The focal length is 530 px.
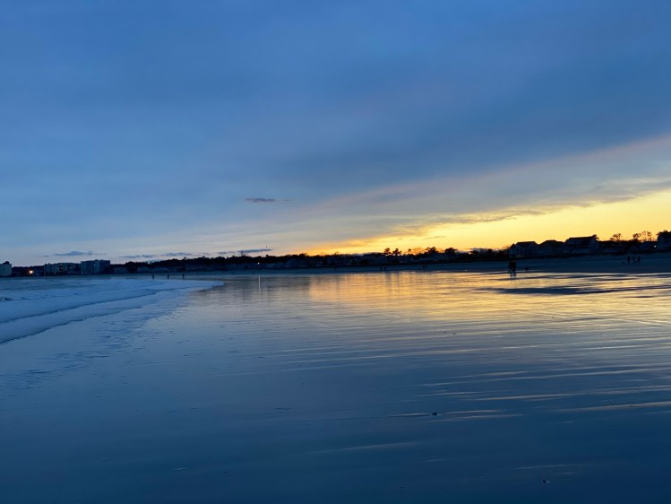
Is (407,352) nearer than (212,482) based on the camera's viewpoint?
No

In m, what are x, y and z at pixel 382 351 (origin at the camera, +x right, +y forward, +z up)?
(0.98, 11.13, -2.10)

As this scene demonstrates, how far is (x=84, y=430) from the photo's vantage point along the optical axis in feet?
20.7

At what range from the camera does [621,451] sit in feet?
16.2

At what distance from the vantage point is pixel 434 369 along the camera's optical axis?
354 inches

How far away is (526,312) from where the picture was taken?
17853mm

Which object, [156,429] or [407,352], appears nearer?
[156,429]

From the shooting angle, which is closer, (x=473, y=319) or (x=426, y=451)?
(x=426, y=451)

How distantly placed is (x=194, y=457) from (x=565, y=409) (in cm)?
431

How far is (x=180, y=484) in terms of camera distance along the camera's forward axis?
4.67 metres

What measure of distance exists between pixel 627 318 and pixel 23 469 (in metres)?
14.9

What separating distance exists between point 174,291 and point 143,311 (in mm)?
21345

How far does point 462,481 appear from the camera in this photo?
4487mm

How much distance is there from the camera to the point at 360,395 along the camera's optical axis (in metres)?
7.51

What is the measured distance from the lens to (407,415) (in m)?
6.41

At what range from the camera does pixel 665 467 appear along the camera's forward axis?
4559mm

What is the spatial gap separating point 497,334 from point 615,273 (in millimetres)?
45947

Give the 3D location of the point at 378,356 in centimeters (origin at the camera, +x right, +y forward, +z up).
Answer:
(86, 1061, -209)

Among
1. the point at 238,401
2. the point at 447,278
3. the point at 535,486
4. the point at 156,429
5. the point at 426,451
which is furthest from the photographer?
the point at 447,278

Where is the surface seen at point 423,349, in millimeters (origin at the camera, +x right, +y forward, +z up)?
(1849, 11177, -2050)

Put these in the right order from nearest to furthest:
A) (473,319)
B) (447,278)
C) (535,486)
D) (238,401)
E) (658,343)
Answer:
(535,486)
(238,401)
(658,343)
(473,319)
(447,278)

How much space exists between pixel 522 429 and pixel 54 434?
5336 millimetres

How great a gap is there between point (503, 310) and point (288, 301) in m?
12.6
